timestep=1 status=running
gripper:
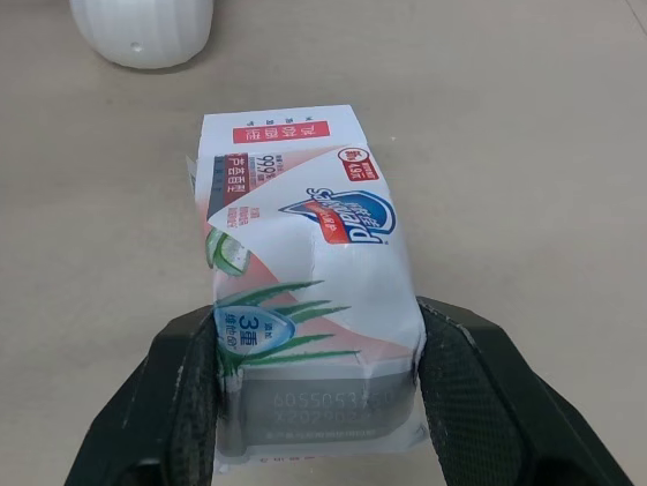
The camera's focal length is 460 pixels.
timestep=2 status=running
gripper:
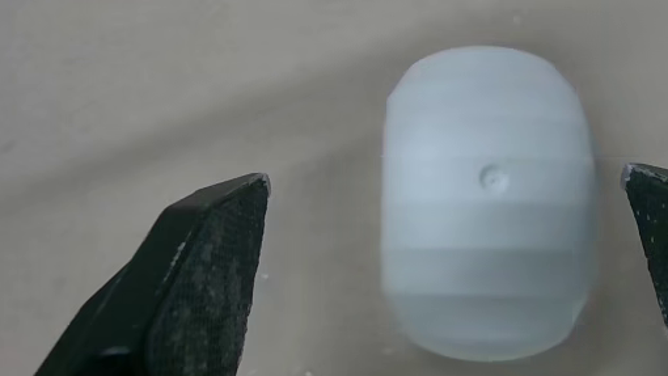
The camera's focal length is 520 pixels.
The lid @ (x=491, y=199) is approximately 0.038 meters in width.
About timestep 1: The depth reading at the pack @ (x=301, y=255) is 0.090 meters.
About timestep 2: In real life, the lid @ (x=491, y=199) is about 0.060 meters long.
